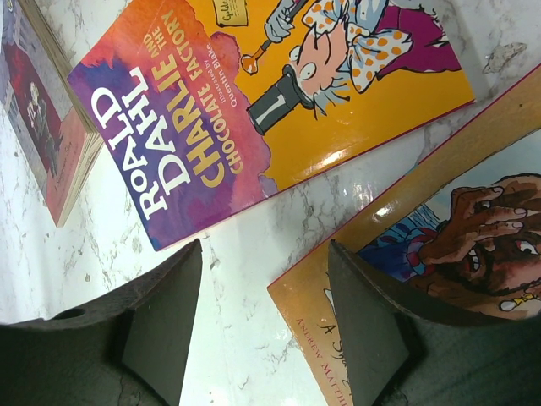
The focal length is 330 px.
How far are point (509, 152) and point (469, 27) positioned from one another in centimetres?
4.8

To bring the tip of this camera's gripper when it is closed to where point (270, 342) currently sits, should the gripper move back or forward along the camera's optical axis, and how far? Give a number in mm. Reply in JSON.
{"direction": "forward", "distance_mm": 38}

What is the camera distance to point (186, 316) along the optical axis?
0.395ft

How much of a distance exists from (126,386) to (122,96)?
0.177m

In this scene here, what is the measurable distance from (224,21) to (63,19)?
21.8 centimetres

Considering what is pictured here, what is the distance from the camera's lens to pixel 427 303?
80 mm

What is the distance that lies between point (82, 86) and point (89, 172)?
0.095m

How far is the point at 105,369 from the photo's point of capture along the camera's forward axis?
62 mm

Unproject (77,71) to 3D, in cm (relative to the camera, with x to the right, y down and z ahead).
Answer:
(-12.2, -8.5, 20.9)

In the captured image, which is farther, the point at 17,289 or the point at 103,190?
the point at 17,289

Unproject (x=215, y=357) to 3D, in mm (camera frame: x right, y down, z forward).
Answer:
(-36, 101, 216)

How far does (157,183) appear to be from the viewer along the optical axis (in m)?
0.204

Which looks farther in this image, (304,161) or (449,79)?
(304,161)

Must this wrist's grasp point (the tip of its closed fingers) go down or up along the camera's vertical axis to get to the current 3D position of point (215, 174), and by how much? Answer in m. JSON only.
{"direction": "up", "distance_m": 0.037}

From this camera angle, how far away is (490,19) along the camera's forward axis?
11.5 cm

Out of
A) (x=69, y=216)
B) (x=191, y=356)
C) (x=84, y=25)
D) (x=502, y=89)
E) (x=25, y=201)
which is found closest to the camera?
(x=502, y=89)

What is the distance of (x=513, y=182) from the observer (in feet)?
0.368

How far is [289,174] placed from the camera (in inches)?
6.06

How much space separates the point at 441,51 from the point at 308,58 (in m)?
0.051

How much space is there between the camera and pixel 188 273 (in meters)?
0.125

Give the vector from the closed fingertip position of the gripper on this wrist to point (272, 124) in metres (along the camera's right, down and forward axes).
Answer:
(0.003, -0.058, 0.005)

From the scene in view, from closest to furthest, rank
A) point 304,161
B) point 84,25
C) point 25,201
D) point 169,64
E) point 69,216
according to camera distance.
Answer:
point 304,161 < point 169,64 < point 84,25 < point 69,216 < point 25,201

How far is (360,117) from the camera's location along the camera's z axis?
13.2cm

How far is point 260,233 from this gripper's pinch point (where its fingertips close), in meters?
0.035

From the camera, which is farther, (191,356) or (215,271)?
(191,356)

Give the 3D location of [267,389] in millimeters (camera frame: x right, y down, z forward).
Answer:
(-1, 109, 192)

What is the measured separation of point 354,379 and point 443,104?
0.098 meters
